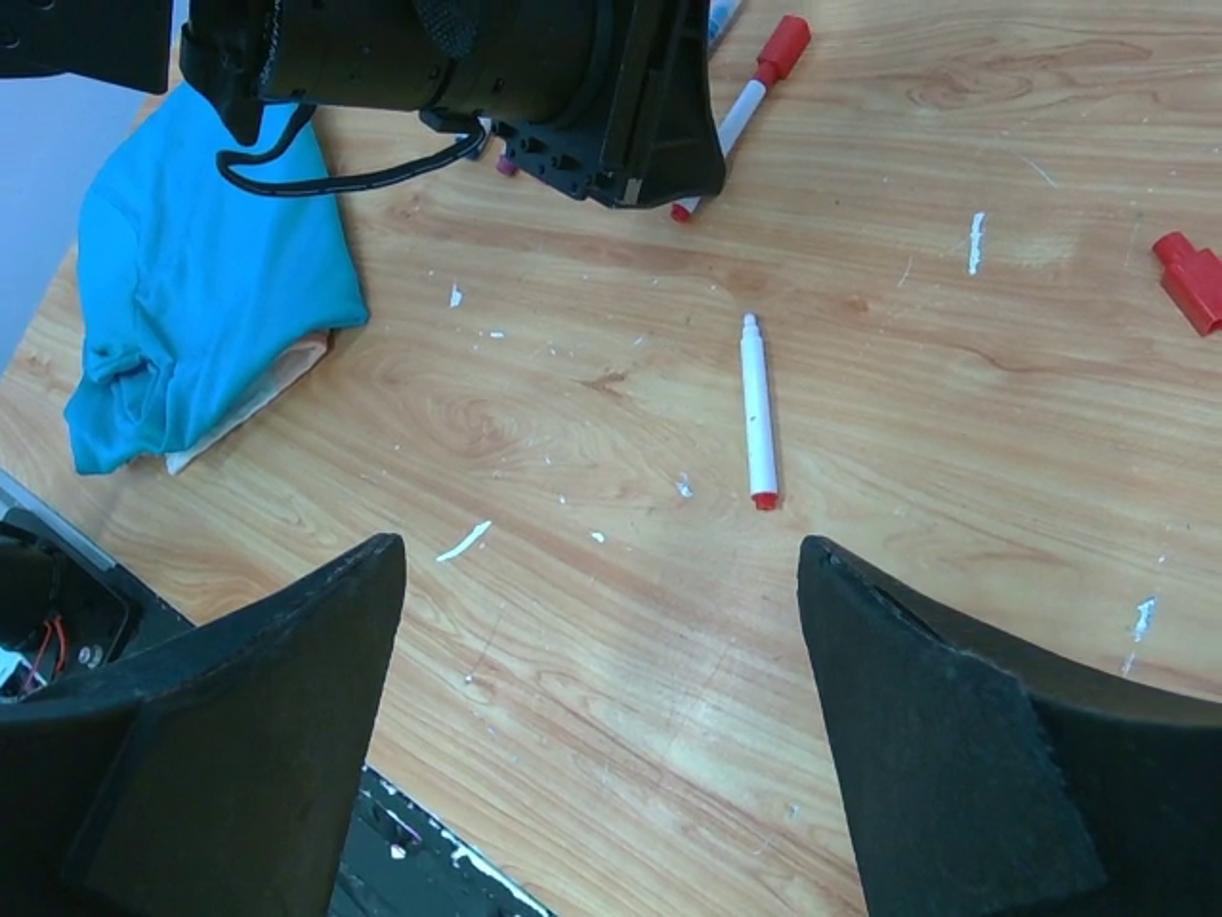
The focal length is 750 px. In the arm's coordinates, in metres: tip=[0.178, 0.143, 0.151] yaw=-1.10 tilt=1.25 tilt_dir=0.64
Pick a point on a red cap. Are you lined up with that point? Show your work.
Red cap: pixel (1190, 272)
Going straight down, the gripper lands at: (767, 627)
Error right in the image ≈ 0.147 m
Error up in the image ≈ 0.100 m
Image right, in the arm's axes = (cos(yaw), sin(yaw)) = (cos(-1.10), sin(-1.10)) = (0.454, -0.891)
Image up, in the arm's axes = (-sin(yaw), cos(yaw)) = (0.891, 0.454)
Move = error right × image right + error up × image up = 0.147 × (0.454, -0.891) + 0.100 × (0.891, 0.454) = (0.156, -0.086) m
Goal = tip + move = (0.178, 0.143) + (0.156, -0.086) = (0.334, 0.057) m
Distance to move = √(0.156² + (-0.086)²) = 0.178 m
Lined up (within 0.02 m)? 0.178 ≥ 0.02, so no
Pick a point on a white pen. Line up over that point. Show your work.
White pen: pixel (760, 459)
Going straight down, the gripper lands at: (767, 627)
Error right in the image ≈ 0.004 m
Error up in the image ≈ 0.062 m
Image right, in the arm's axes = (cos(yaw), sin(yaw)) = (cos(-1.10), sin(-1.10)) = (0.454, -0.891)
Image up, in the arm's axes = (-sin(yaw), cos(yaw)) = (0.891, 0.454)
Move = error right × image right + error up × image up = 0.004 × (0.454, -0.891) + 0.062 × (0.891, 0.454) = (0.057, 0.025) m
Goal = tip + move = (0.178, 0.143) + (0.057, 0.025) = (0.235, 0.168) m
Distance to move = √(0.057² + 0.025²) = 0.062 m
Lined up to begin with (within 0.02 m)? 0.062 ≥ 0.02, so no
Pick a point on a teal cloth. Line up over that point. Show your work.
Teal cloth: pixel (205, 276)
Going straight down, the gripper lands at: (767, 627)
Error right in the image ≈ -0.353 m
Error up in the image ≈ 0.243 m
Image right, in the arm's axes = (cos(yaw), sin(yaw)) = (cos(-1.10), sin(-1.10)) = (0.454, -0.891)
Image up, in the arm's axes = (-sin(yaw), cos(yaw)) = (0.891, 0.454)
Move = error right × image right + error up × image up = -0.353 × (0.454, -0.891) + 0.243 × (0.891, 0.454) = (0.056, 0.425) m
Goal = tip + move = (0.178, 0.143) + (0.056, 0.425) = (0.234, 0.568) m
Distance to move = √(0.056² + 0.425²) = 0.429 m
Lined up to begin with (within 0.02 m)? 0.429 ≥ 0.02, so no
